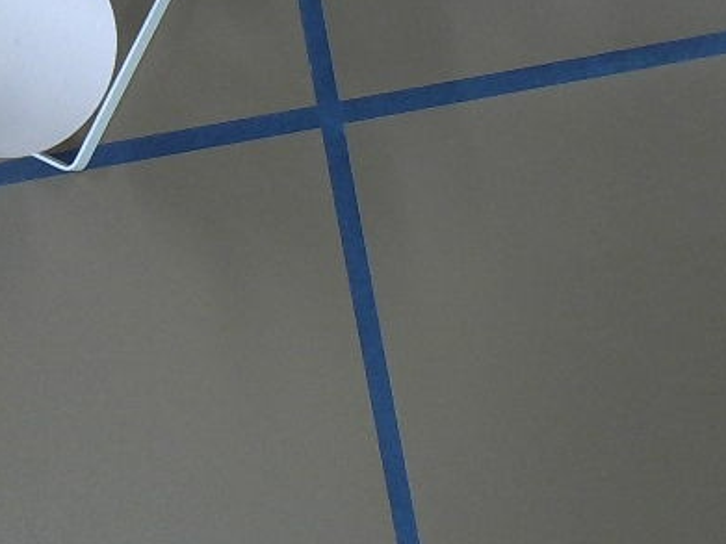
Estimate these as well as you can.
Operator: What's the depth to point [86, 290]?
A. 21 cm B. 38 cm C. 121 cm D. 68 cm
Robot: B
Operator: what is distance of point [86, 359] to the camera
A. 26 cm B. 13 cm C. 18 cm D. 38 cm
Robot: D
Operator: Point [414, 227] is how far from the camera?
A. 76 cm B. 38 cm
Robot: B
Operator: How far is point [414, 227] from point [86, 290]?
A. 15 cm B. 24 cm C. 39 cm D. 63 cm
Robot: A
